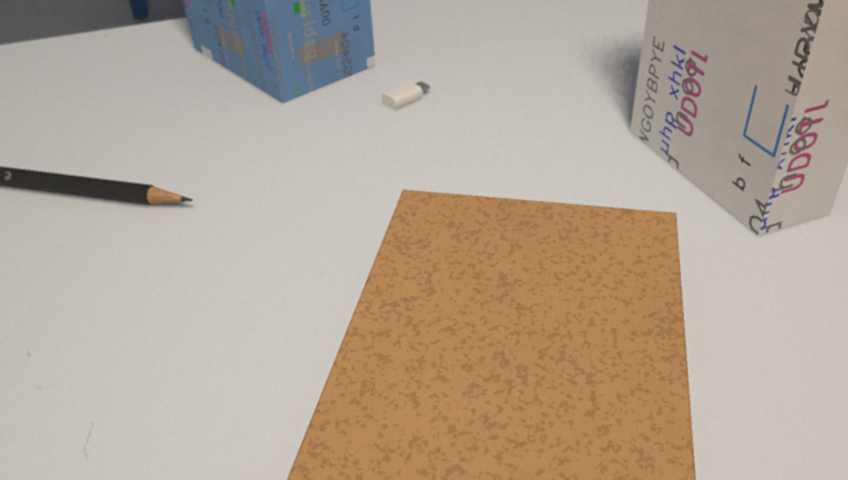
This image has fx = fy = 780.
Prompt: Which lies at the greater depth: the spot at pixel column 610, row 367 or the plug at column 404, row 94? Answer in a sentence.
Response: Depth comparison of the spot at pixel column 610, row 367 and the plug at column 404, row 94: the farther is the plug at column 404, row 94.

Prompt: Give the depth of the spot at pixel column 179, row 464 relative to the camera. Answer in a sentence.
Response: From the viewpoint of this photo, the spot at pixel column 179, row 464 is 23.4 centimetres away.

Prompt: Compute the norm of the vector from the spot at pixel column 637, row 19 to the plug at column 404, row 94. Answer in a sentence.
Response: The plug at column 404, row 94 lies at a distance from the spot at pixel column 637, row 19 of about 17.2 centimetres.

